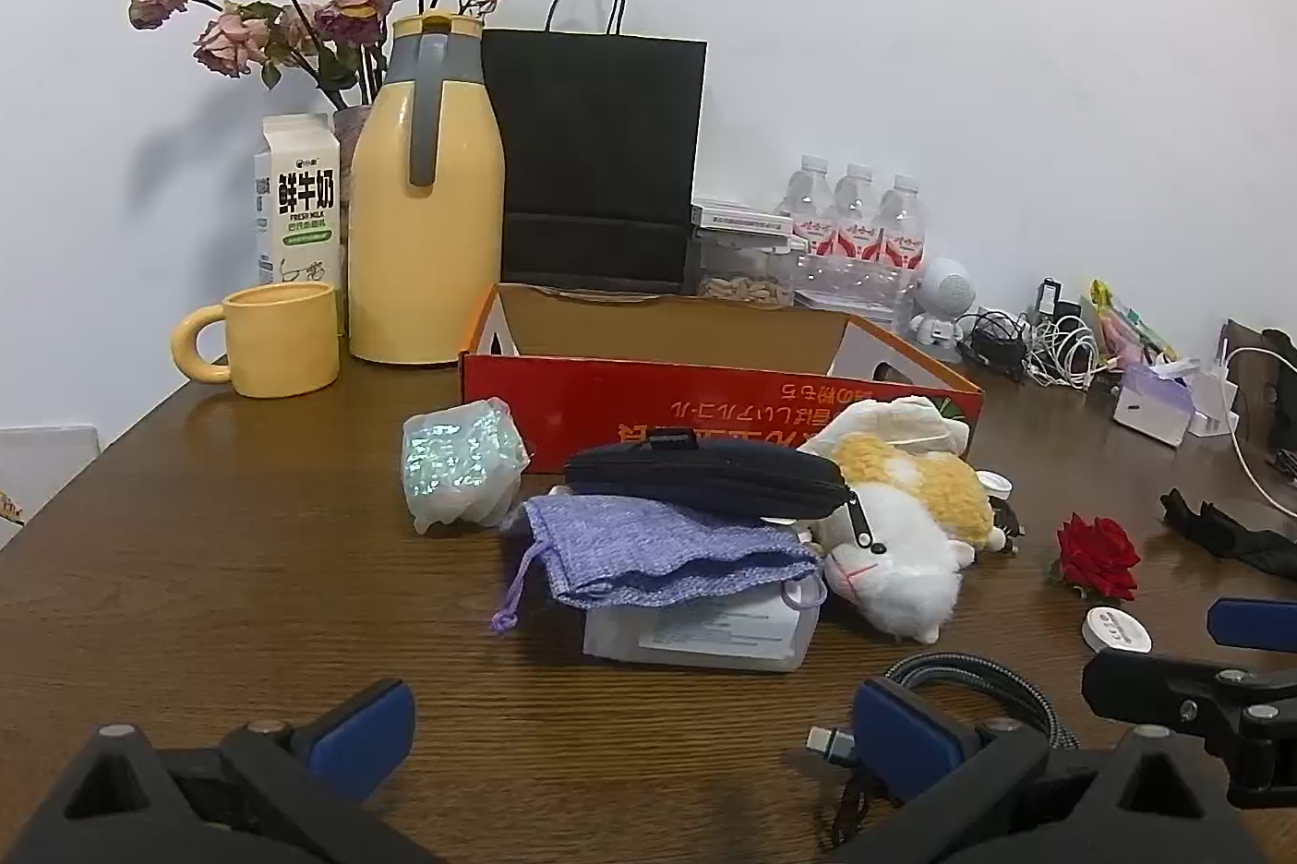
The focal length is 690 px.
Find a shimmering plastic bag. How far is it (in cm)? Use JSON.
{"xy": [466, 458], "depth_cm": 30.4}
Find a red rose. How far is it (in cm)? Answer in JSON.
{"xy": [1098, 558], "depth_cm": 31.8}
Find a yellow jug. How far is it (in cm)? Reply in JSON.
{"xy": [431, 162], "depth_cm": 46.4}
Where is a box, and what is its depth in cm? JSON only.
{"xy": [584, 374], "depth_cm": 36.4}
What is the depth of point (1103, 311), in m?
0.82
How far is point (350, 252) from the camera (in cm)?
53.1
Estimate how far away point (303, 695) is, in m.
0.22
